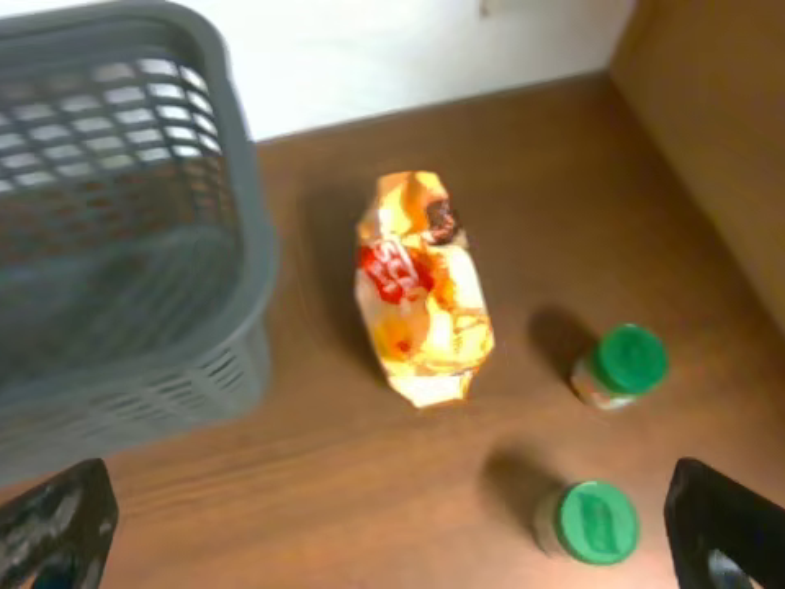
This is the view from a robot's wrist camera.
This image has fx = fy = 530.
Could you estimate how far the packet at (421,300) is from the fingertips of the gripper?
0.343 m
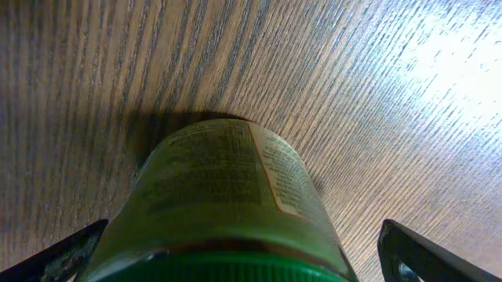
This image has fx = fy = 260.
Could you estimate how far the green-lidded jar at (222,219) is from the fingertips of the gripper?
0.047 m
